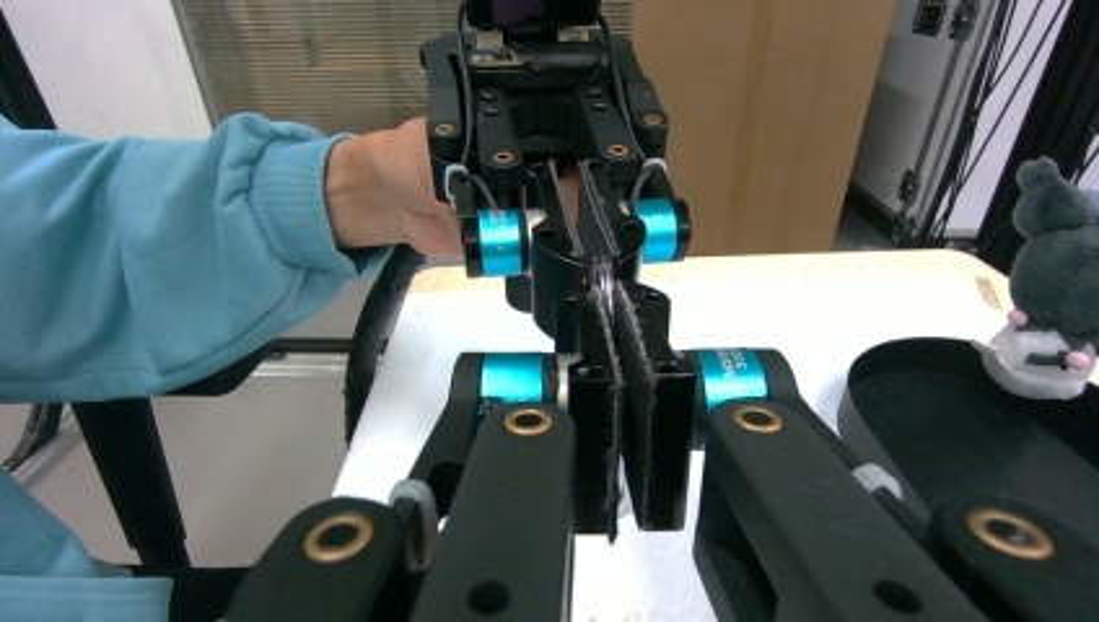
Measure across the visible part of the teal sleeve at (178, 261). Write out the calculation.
True span ≈ 14.2 cm
Opposite edges: (178, 141), (180, 385)
Apparent span = √((180 - 178)² + (385 - 141)²) = 244 px
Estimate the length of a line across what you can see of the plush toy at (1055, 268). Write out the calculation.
True span ≈ 11.7 cm
Opposite edges: (1033, 394), (1071, 185)
Apparent span = √((1071 - 1033)² + (394 - 185)²) = 212 px
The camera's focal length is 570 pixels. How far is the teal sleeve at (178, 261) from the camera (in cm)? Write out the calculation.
Distance = focal length × true span / apparent span = 570 × 14.2 / 244 = 33.2 cm
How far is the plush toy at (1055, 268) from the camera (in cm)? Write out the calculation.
Distance = focal length × true span / apparent span = 570 × 11.7 / 212 = 31.5 cm
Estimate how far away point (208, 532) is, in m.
1.139
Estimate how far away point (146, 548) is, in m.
0.553
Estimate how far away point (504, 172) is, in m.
0.152
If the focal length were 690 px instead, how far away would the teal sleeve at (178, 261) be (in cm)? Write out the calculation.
Distance = focal length × true span / apparent span = 690 × 14.2 / 244 = 40.2 cm
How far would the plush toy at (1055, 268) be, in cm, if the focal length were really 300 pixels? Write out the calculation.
Distance = focal length × true span / apparent span = 300 × 11.7 / 212 = 16.6 cm
